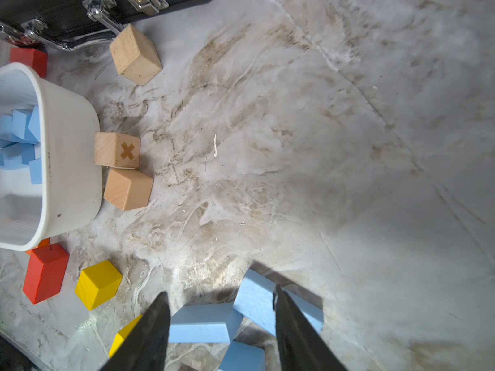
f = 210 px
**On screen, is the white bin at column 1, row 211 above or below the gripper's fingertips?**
Above

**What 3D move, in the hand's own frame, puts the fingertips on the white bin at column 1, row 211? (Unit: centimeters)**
Left by 33.2 centimeters, down by 8.5 centimeters, forward by 19.5 centimeters

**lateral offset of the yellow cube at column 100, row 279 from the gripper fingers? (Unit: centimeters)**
Left by 12.9 centimeters

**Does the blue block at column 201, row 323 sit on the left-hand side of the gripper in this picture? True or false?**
True

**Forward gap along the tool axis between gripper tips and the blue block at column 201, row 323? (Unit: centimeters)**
Roughly 3.8 centimeters

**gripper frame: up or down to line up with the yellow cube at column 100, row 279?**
Down

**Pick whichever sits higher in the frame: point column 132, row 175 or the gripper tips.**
Point column 132, row 175

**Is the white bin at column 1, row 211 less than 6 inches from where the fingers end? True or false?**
False

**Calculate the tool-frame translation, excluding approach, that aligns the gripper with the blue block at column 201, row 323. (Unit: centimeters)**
Left by 1.8 centimeters, down by 7.7 centimeters

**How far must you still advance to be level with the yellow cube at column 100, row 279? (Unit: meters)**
Roughly 0.090 meters

